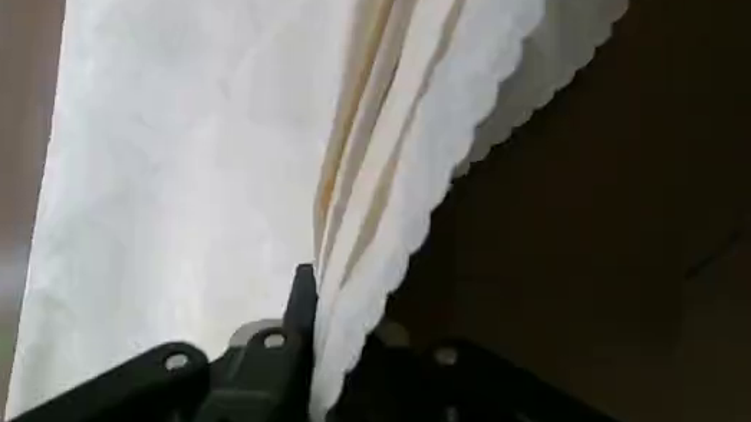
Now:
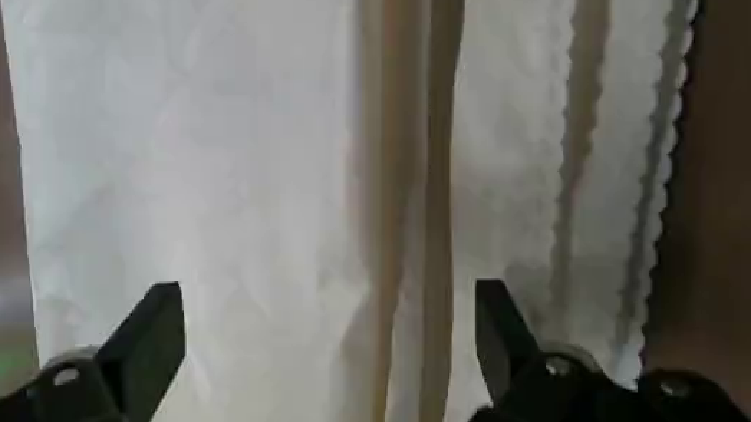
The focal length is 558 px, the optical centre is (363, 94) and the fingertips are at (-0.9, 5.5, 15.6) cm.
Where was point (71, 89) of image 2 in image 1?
[114, 91]
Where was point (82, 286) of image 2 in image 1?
[79, 285]
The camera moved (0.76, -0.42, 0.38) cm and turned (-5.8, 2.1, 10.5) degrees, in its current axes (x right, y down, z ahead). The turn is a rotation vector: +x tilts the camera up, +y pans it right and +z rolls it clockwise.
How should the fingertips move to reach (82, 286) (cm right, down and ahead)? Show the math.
Same point in image 1: (79, 285)
Lens distortion: small
Without the rotation = (79, 285) rotated by (5.8, -2.1, -10.5) degrees = (97, 276)
Shift in x = 97 − 82 = 15 px
Pixels from centre = 97 − 363 = -266 px
Depth = (focal length × move right − pixels from centre × move ahead) / shift = (558 × 0.76 − (-266) × 0.38) / 15 = (424.08 − (-101.08)) / 15 = 525.16 / 15 = 35.0 cm
Right of the camera ≈ -17.8 cm
Down from the camera ≈ 12.2 cm
From the fingertips = (right, down, depth) − fingertips = (-17.8, 12.2, 35.0) − (-0.9, 5.5, 15.6) = (-16.9, 6.7, 19.4) cm
Would the fingertips close on that exact spot? no
